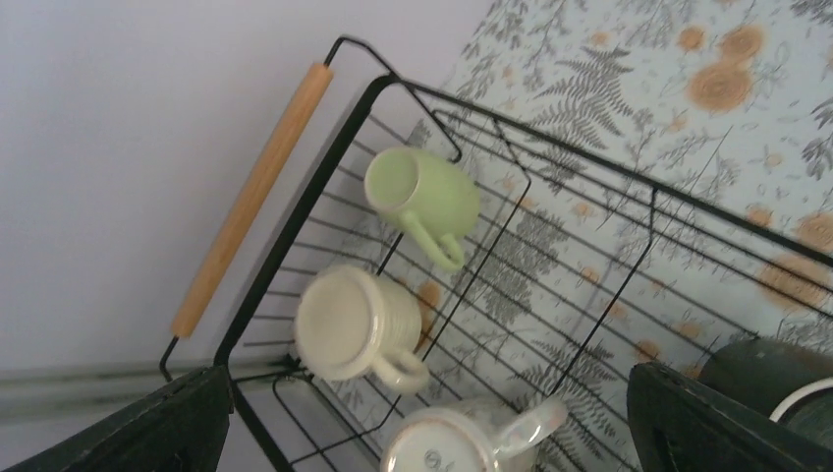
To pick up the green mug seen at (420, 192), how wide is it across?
0.077m.

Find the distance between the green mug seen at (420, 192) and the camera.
0.351m.

